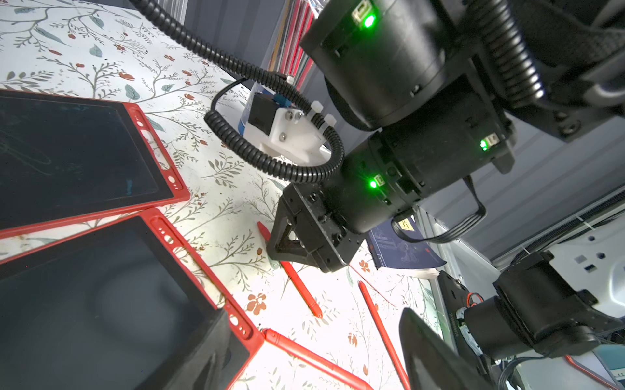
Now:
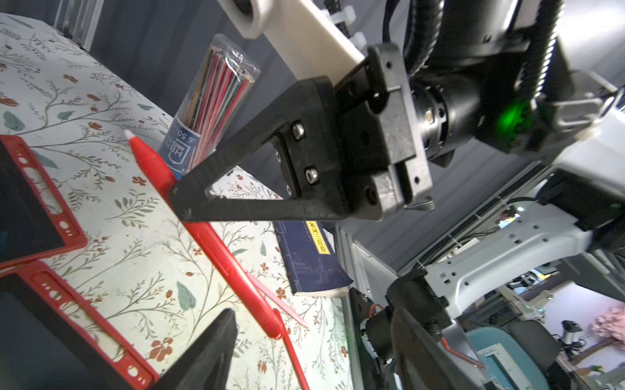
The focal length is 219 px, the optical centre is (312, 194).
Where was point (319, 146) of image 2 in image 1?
moved
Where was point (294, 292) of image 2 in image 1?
[378, 267]
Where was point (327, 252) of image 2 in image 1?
[410, 228]
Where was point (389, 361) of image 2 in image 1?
[498, 361]
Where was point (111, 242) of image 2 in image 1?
[208, 198]
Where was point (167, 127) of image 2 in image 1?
[246, 98]
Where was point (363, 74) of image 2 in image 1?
moved
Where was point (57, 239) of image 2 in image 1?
[167, 191]
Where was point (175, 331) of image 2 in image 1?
[268, 288]
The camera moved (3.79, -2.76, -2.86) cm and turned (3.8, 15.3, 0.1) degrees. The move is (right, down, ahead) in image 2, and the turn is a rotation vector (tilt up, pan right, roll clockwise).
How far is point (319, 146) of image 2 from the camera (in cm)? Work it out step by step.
In image 1: it moved, so can't triangulate
Depth by eye ≈ 9.6 cm
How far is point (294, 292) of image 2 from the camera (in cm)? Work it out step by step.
In image 1: (378, 267)
Lens distortion: small
With the camera's turn undone = (378, 267) rotated by (-3.8, -15.3, -0.1) degrees = (319, 280)
Parallax in x = 319 - 294 = 25 px
Pixels from centre = 319 - 312 = 7 px
Depth = (focal length * move right - pixels from centre * move ahead) / parallax = (219 * 3.79 - 7 * (-2.86)) / 25 = (830.01 - (-20.02)) / 25 = 850.03 / 25 = 34.0 cm
